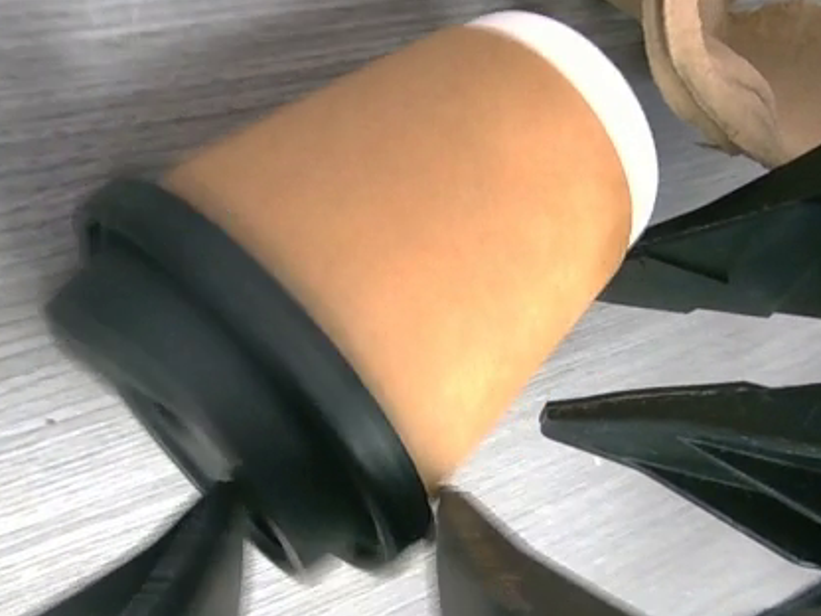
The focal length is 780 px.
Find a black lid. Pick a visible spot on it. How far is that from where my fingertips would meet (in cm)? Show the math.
Where the fingertips would meet: pixel (337, 502), depth ~ 14.9 cm
Black lid: pixel (210, 352), depth ~ 11.4 cm
Ahead = object depth - fingertip depth = 11.4 - 14.9 = -3.5 cm
Right of the fingertips ~ -1.8 cm
Down from the fingertips ~ -2.6 cm
Distance = sqrt(ahead**2 + right**2 + down**2) = sqrt((-3.5)**2 + (-1.8)**2 + (-2.6)**2) = 4.7 cm
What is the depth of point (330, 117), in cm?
12.9
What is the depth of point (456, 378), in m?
0.127
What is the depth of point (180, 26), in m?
0.156
